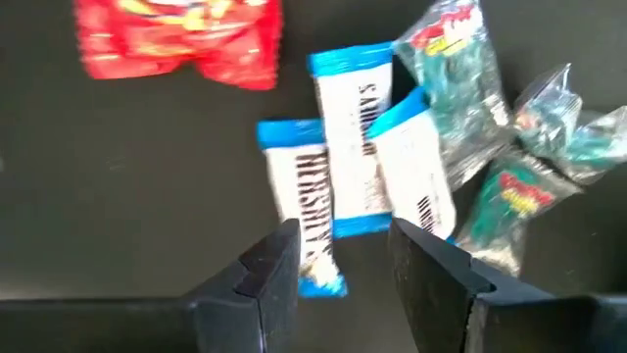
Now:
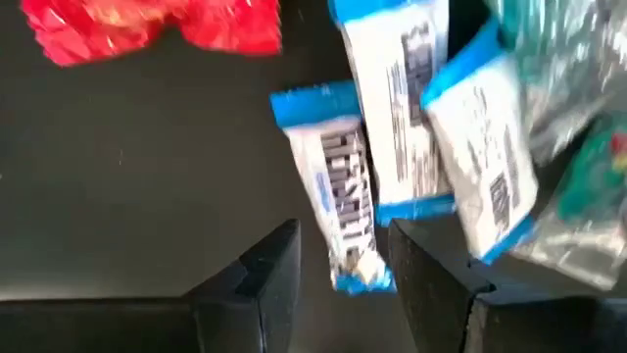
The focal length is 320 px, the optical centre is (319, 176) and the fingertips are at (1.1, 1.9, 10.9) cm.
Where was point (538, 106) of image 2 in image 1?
[450, 148]
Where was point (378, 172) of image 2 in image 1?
[336, 190]
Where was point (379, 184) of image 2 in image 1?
[336, 201]
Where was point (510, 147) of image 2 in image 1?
[433, 178]
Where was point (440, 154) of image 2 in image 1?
[383, 179]
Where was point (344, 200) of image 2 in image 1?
[307, 209]
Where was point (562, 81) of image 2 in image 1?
[464, 132]
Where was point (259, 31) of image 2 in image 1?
[258, 73]
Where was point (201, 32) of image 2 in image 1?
[215, 68]
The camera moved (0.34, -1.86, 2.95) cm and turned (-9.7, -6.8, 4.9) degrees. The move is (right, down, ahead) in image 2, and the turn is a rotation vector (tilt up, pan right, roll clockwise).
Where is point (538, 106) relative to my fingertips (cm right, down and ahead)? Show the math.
In image 1: (450, 148)
Lens distortion: small
With the camera's turn undone = (450, 148) rotated by (9.7, 6.8, -4.9) degrees = (497, 75)
Parallax in x = 497 - 538 = -41 px
Pixels from centre = 497 - 319 = 178 px
Depth = (focal length * move right - pixels from centre * move ahead) / parallax = (320 * 0.34 - 178 * 2.95) / (-41) = (108.8 - 525.1) / (-41) = -416.3 / (-41) = 10.2 cm
Right of the camera = (x - centre x) * depth / focal length = (538 - 319) * 10.2 / 320 = 7.0 cm
Down from the camera = (y - centre y) * depth / focal length = (106 - 176) * 10.2 / 320 = -2.2 cm
From the fingertips = (right, down, depth) - fingertips = (7.0, -2.2, 10.2) - (1.1, 1.9, 10.9) = (5.9, -4.1, -0.7) cm
Would the fingertips close on that exact spot? no
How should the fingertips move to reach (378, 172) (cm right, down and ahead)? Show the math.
In image 1: (336, 190)
Lens distortion: small
With the camera's turn undone = (336, 190) rotated by (9.7, 6.8, -4.9) degrees = (374, 132)
Parallax in y = 132 - 172 = -40 px
Pixels from centre = 132 - 176 = -44 px
Depth = (focal length * move down - pixels from centre * move ahead) / parallax = (320 * (-1.86) - (-44) * 2.95) / (-40) = (-595.2 - (-129.8)) / (-40) = -465.4 / (-40) = 11.6 cm
Right of the camera = (x - centre x) * depth / focal length = (378 - 319) * 11.6 / 320 = 2.1 cm
Down from the camera = (y - centre y) * depth / focal length = (172 - 176) * 11.6 / 320 = -0.1 cm
From the fingertips = (right, down, depth) - fingertips = (2.1, -0.1, 11.6) - (1.1, 1.9, 10.9) = (1.0, -2.0, 0.7) cm
Would the fingertips close on that exact spot? maybe
